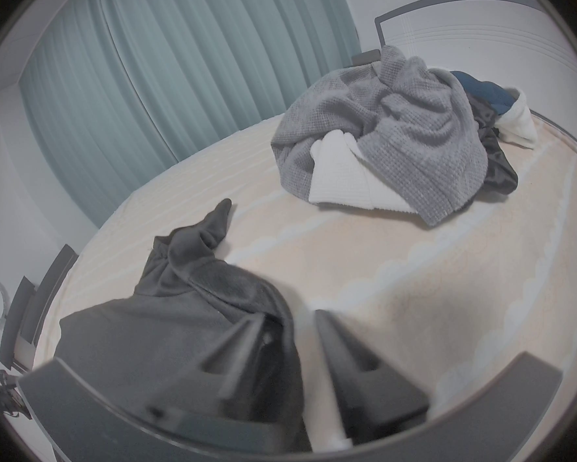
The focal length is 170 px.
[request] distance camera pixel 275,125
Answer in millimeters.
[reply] It's about 600 mm away.
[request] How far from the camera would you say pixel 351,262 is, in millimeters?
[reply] Looks like 117 mm.
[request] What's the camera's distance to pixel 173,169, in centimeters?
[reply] It's about 78.5 cm away.
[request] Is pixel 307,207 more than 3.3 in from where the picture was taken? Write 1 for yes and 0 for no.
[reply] 1
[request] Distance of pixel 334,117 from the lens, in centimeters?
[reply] Around 15.7 cm.
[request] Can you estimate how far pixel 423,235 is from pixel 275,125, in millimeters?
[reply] That's roughly 666 mm.
